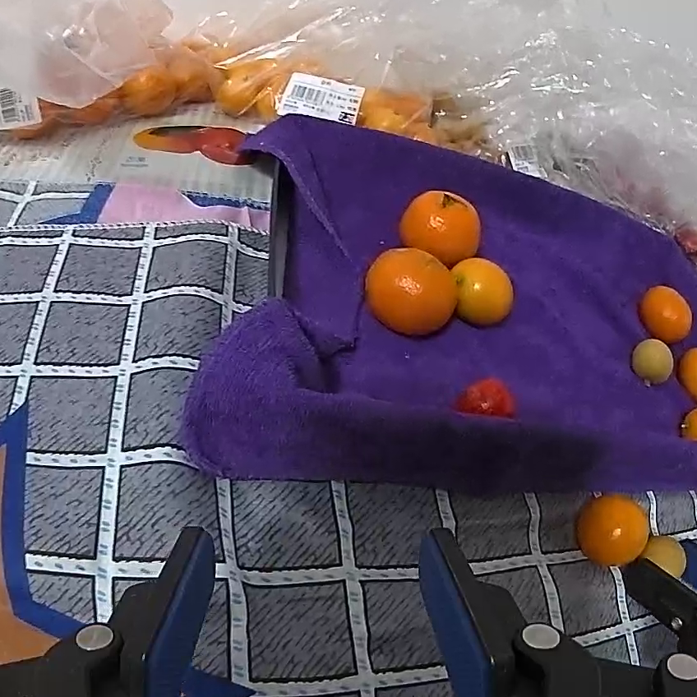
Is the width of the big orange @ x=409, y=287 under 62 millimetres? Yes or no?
yes
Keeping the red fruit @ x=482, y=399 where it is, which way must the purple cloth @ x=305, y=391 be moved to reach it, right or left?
right
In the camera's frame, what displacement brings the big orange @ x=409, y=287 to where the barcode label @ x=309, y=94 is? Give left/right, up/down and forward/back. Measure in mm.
44 millimetres left; 165 millimetres up; 93 millimetres forward
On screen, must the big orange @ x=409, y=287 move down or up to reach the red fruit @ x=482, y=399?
down
